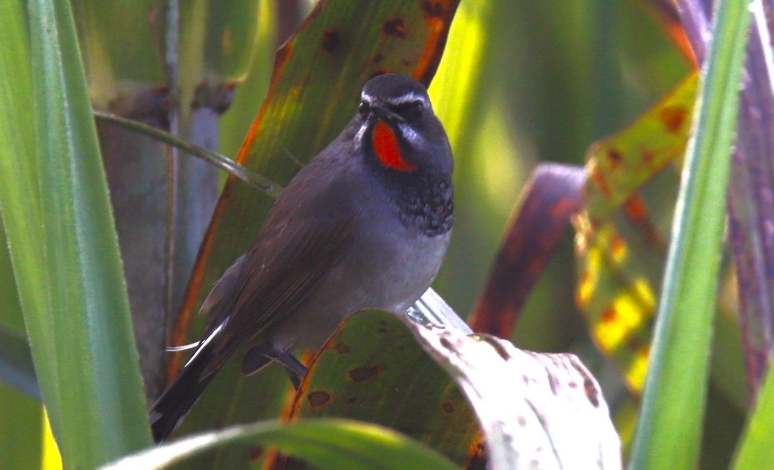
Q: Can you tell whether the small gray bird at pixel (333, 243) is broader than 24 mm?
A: Yes.
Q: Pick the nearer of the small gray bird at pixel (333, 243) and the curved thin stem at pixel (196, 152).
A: Depth-wise, of the small gray bird at pixel (333, 243) and the curved thin stem at pixel (196, 152), the nearer is the curved thin stem.
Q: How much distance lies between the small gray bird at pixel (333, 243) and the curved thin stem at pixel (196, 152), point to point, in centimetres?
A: A straight line from the small gray bird at pixel (333, 243) to the curved thin stem at pixel (196, 152) would be 9.2 cm long.
